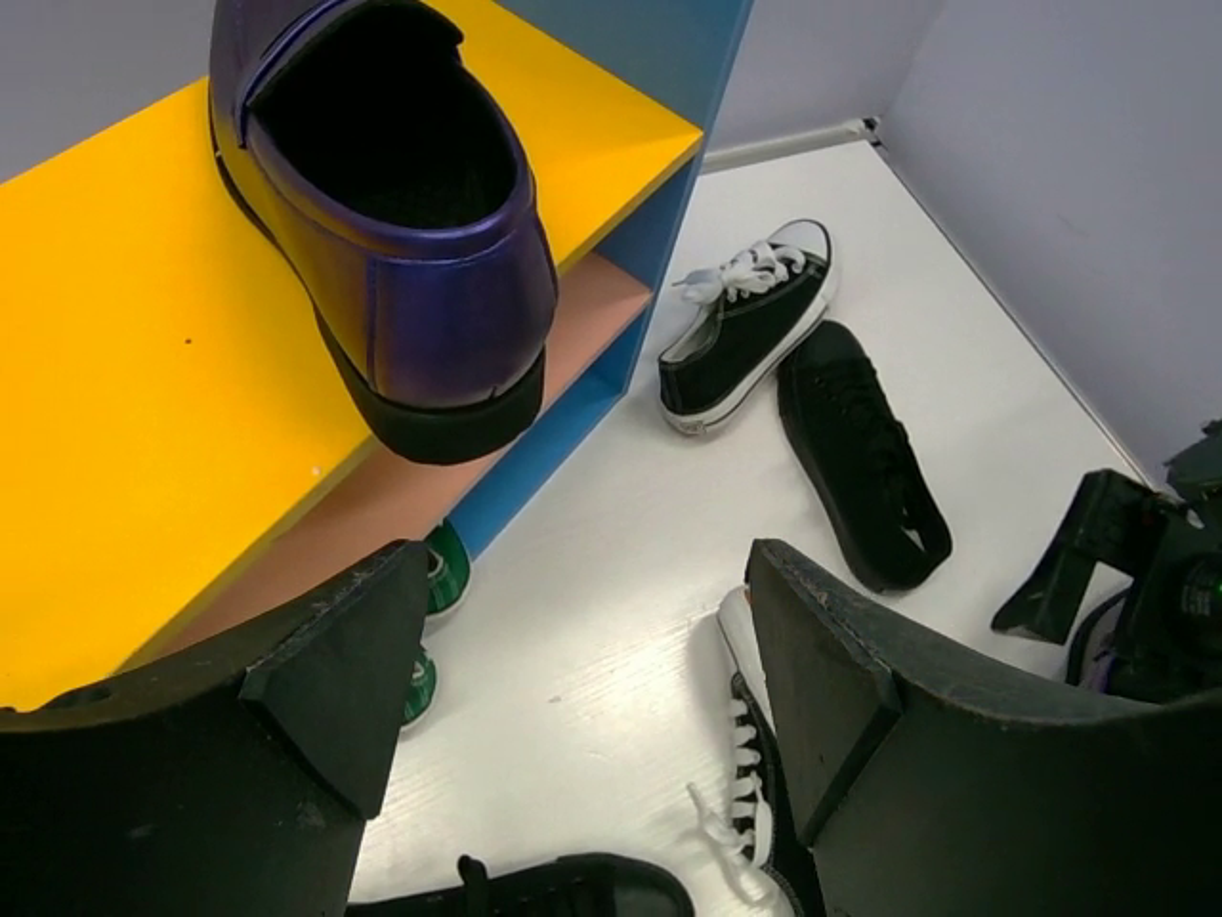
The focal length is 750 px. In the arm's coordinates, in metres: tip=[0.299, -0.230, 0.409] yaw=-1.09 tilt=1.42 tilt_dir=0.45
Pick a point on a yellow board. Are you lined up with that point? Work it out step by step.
Yellow board: at (180, 419)
Spot straight below the gripper: (512, 796)
Gap right in the image ≈ -0.141 m
Gap up in the image ≈ 0.097 m
Image right, in the arm's axes = (cos(yaw), sin(yaw)) = (cos(-1.09), sin(-1.09)) = (0.462, -0.887)
Image up, in the arm's axes = (-sin(yaw), cos(yaw)) = (0.887, 0.462)
Move = gap right · image right + gap up · image up = -0.141 · (0.462, -0.887) + 0.097 · (0.887, 0.462) = (0.021, 0.170) m
Target = tip + move = (0.299, -0.230) + (0.021, 0.170) = (0.320, -0.060) m
Distance to move = √(0.021² + 0.170²) = 0.171 m
Lined up (within 0.02 m)? 0.171 ≥ 0.02, so no
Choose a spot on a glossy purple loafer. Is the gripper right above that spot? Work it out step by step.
Glossy purple loafer: at (371, 157)
Spot straight below the gripper: (512, 796)
Gap right in the image ≈ -0.082 m
Gap up in the image ≈ 0.200 m
Image right, in the arm's axes = (cos(yaw), sin(yaw)) = (cos(-1.09), sin(-1.09)) = (0.462, -0.887)
Image up, in the arm's axes = (-sin(yaw), cos(yaw)) = (0.887, 0.462)
Move = gap right · image right + gap up · image up = -0.082 · (0.462, -0.887) + 0.200 · (0.887, 0.462) = (0.140, 0.165) m
Target = tip + move = (0.299, -0.230) + (0.140, 0.165) = (0.439, -0.065) m
Distance to move = √(0.140² + 0.165²) = 0.216 m
Lined up (within 0.02 m)? 0.216 ≥ 0.02, so no
